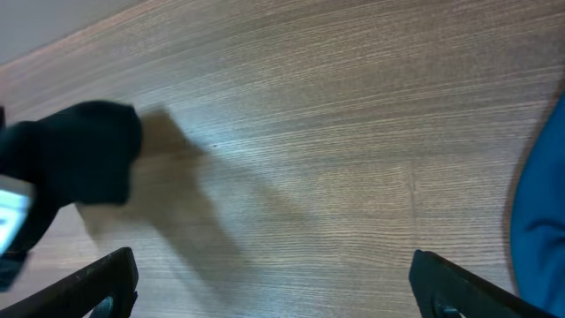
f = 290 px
the blue garment at x=538, y=213 left or right of hand = right
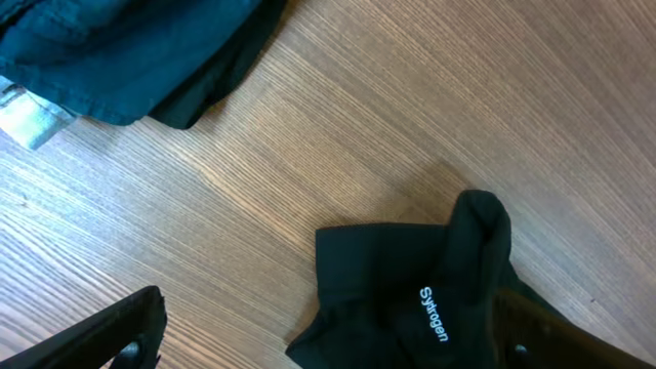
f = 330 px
the cloth at x=411, y=277 left or right of hand = right
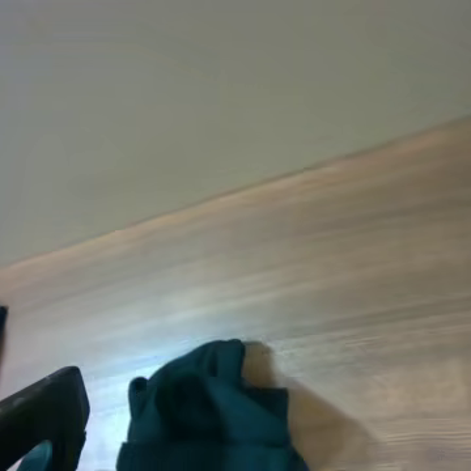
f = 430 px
the cloth at x=208, y=424 left or right of hand = left
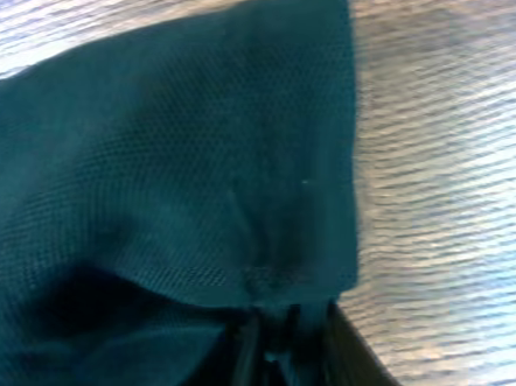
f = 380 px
the cloth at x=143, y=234 left or right of hand = left
